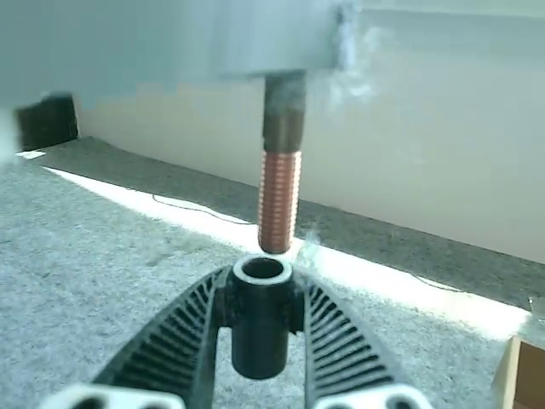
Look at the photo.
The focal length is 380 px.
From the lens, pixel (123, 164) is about 0.628 meters away.
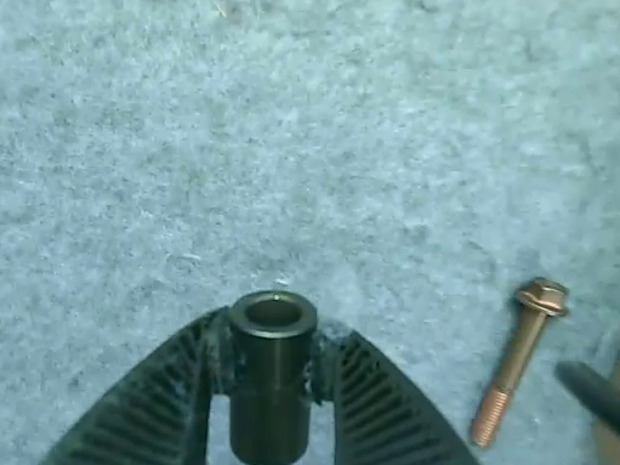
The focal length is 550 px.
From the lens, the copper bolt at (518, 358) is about 0.218 meters away.
